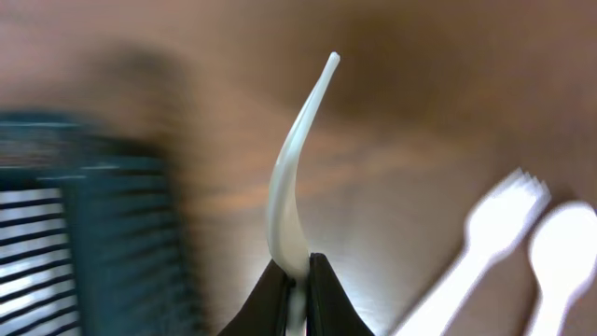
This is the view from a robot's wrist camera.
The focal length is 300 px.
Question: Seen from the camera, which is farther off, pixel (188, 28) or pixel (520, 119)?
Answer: Looks like pixel (188, 28).

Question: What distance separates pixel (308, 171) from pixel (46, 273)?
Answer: I'd say 202mm.

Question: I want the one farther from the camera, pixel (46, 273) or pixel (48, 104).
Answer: Pixel (48, 104) is deeper.

